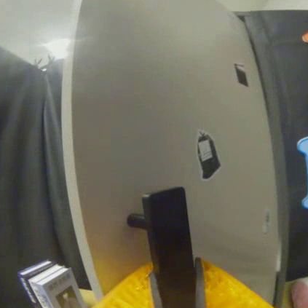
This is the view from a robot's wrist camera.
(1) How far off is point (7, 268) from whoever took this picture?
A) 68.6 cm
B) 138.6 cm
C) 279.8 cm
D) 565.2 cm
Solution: A) 68.6 cm
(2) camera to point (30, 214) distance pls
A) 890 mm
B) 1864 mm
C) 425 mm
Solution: A) 890 mm
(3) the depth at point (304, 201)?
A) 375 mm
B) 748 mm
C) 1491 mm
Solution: B) 748 mm
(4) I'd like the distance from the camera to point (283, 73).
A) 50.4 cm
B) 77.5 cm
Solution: B) 77.5 cm
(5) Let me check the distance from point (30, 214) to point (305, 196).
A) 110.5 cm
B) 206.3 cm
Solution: A) 110.5 cm
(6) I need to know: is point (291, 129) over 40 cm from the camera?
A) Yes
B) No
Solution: A) Yes
